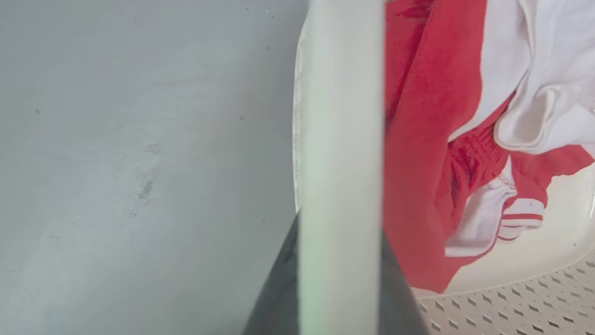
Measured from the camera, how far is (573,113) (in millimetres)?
168

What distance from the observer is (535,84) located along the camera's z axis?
0.157 meters

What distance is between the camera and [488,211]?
0.646 ft

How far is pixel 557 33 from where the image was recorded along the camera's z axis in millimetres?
150
